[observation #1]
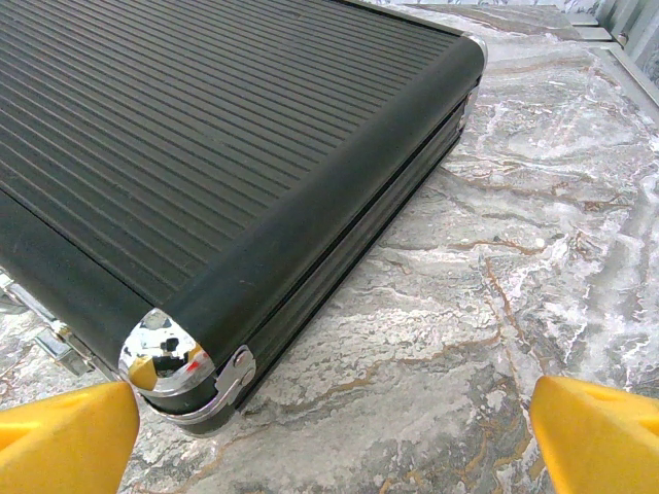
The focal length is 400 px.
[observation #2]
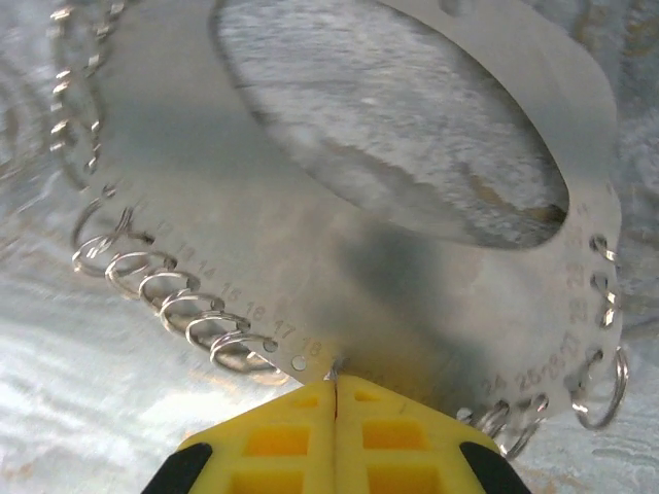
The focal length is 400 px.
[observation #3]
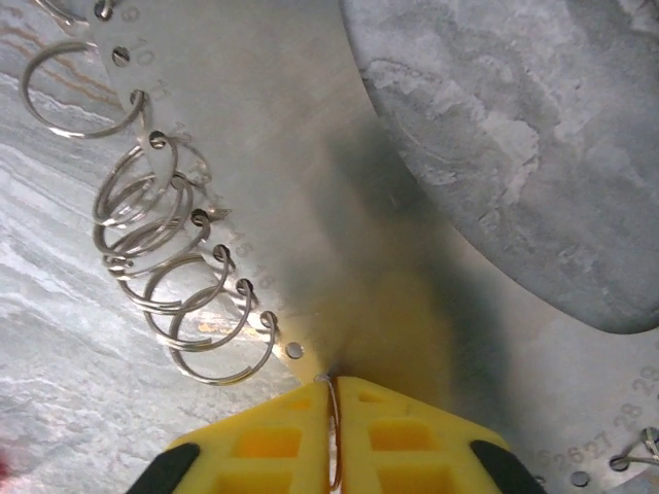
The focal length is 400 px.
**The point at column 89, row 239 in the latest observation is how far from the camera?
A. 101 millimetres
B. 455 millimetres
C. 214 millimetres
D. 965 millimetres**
A

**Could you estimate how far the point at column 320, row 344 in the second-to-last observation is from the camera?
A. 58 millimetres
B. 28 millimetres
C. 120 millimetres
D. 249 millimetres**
C

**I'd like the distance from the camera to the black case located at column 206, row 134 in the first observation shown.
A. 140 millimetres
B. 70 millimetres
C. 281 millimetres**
A

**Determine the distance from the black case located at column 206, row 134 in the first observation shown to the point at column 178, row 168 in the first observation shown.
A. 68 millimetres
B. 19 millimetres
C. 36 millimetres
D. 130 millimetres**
B

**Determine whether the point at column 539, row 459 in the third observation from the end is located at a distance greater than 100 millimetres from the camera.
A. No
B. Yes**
B

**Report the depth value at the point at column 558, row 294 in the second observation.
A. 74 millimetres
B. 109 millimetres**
B

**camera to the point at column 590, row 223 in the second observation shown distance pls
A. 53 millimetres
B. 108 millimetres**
B

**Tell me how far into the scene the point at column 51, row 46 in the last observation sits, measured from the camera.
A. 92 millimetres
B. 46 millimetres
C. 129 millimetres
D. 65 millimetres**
A

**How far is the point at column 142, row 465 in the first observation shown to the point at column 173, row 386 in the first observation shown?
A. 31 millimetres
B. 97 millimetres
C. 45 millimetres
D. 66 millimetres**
D

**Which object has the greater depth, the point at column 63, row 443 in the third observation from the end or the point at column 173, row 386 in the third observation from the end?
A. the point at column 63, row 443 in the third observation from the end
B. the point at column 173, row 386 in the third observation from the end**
B

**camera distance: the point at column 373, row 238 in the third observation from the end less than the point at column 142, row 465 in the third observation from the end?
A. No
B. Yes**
A

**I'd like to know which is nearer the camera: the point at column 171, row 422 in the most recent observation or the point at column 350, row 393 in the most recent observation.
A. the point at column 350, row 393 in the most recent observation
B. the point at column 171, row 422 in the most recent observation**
A

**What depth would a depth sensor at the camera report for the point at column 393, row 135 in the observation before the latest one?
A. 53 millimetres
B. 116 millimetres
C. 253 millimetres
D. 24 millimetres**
B

